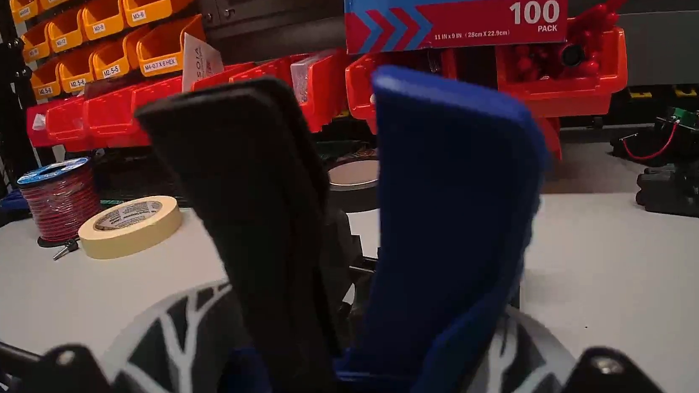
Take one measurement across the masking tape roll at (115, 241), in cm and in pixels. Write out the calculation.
True size: about 11.3 cm
Edges: (80, 246), (179, 209)
Size in pixels = sqrt((179 - 80)^2 + (246 - 209)^2) = 106 px
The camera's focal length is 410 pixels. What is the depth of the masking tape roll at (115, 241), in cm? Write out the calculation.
Distance from the camera = focal length * true size / size in pixels = 410 * 11.3 / 106 = 43.7 cm
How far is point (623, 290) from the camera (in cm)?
24.6
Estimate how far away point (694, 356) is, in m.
0.183
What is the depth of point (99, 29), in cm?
61.6
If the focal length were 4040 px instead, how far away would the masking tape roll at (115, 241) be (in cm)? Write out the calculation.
Distance from the camera = focal length * true size / size in pixels = 4040 * 11.3 / 106 = 430.7 cm
